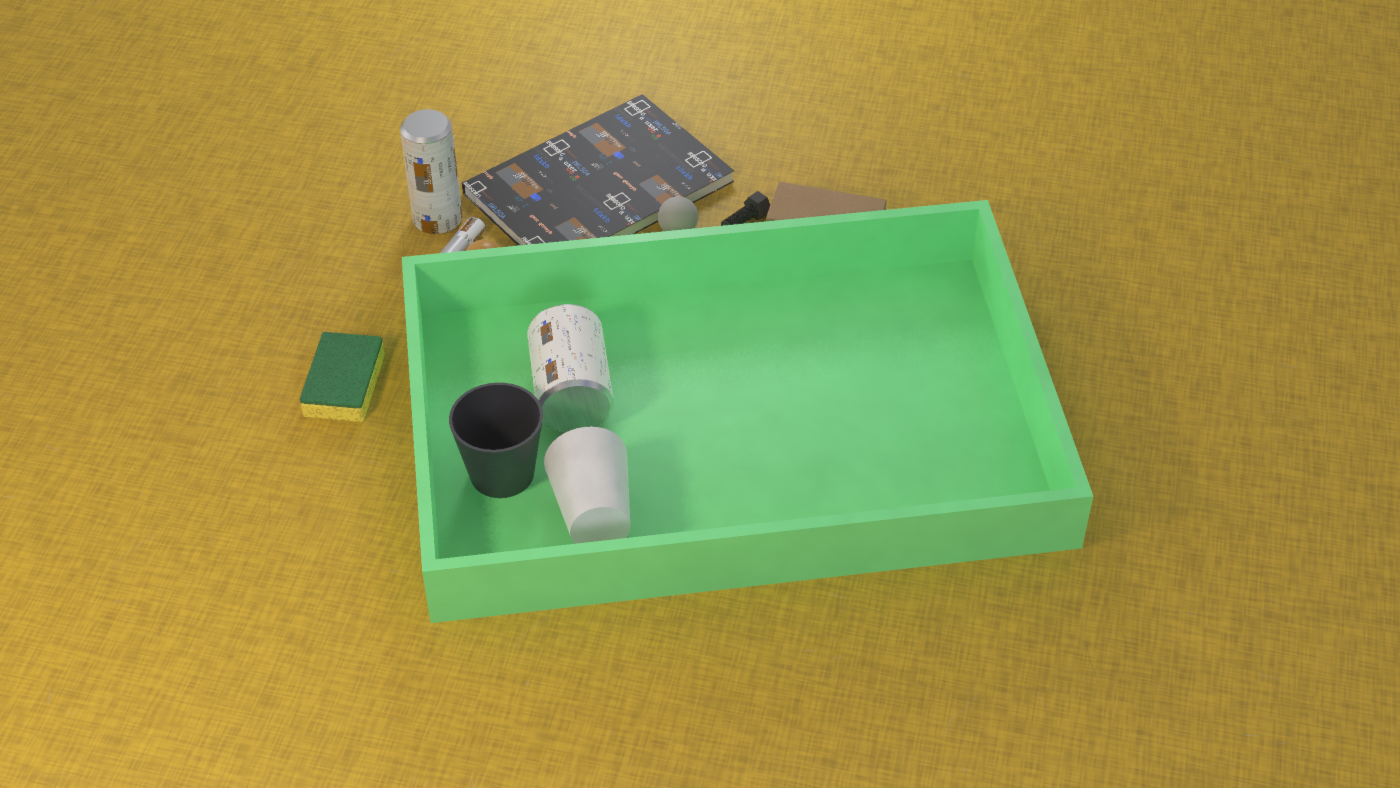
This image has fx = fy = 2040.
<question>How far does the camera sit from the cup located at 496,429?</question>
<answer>1.94 meters</answer>
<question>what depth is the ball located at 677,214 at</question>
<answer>2.14 meters</answer>
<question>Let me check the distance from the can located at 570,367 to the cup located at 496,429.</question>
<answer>0.09 meters</answer>
